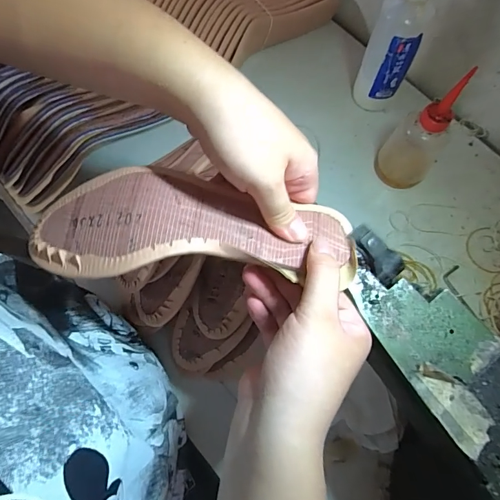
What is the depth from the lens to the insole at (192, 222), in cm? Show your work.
Opposite edges: (39, 220), (350, 231)
Physical span parallel to the image plane: about 21.8 cm
Apparent span = sqrt((350 - 39)^2 + (231 - 220)^2) = 311 px
Focal length: about 380 px
Distance = focal length * physical span / apparent span = 380 * 21.8 / 311 = 26.6 cm
